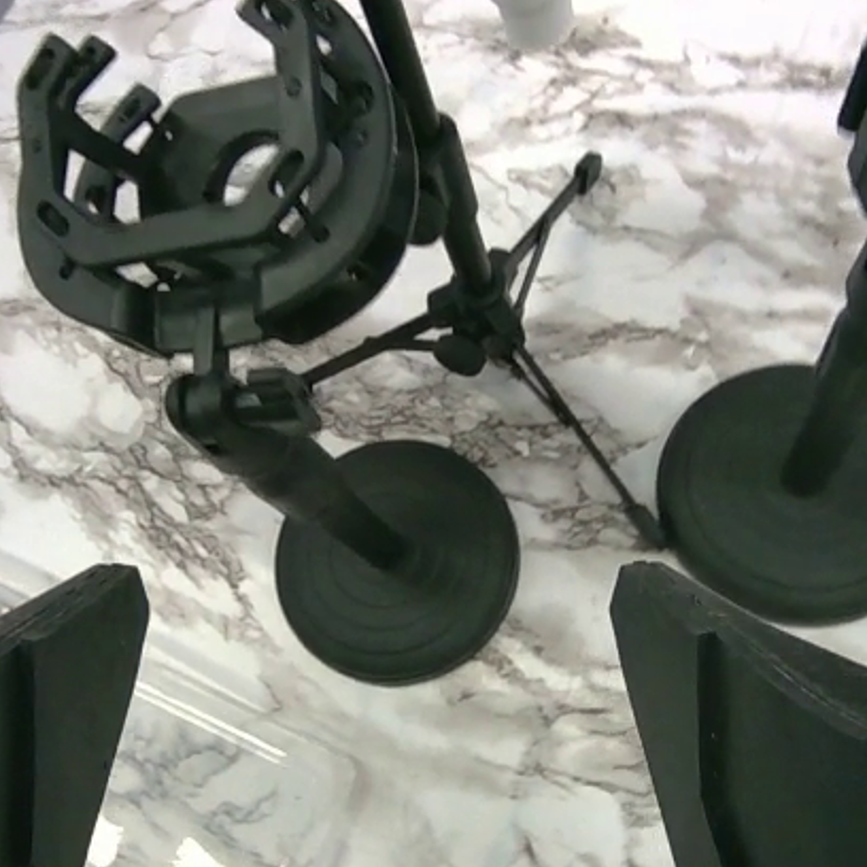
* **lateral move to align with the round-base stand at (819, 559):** 6.4 in right.
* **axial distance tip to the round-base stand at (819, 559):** 3.9 in.
